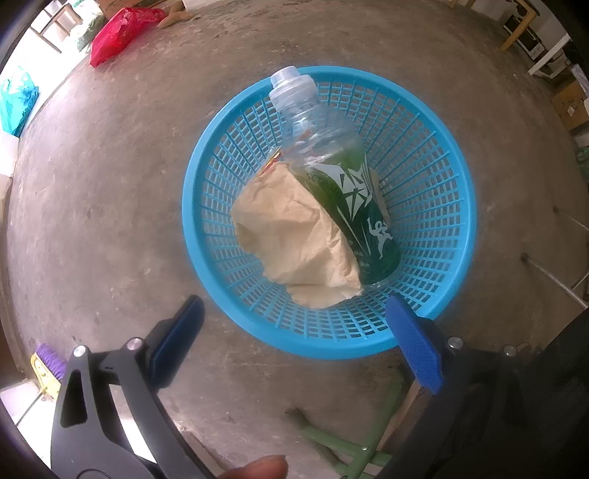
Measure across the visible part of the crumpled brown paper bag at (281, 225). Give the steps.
Real size: about 14.6 cm
Edges: (246, 184), (343, 300)
Size in pixels = sqrt((343 - 246)^2 + (300 - 184)^2) = 151 px
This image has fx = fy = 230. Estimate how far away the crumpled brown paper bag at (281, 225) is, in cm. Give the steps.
Distance from the camera = focal length * real size / size in pixels = 230 * 14.6 / 151 = 22.2 cm
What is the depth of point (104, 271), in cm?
38.2
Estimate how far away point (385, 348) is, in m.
0.15
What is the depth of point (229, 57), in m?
0.42
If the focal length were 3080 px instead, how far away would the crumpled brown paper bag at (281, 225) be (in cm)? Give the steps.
Distance from the camera = focal length * real size / size in pixels = 3080 * 14.6 / 151 = 297.8 cm
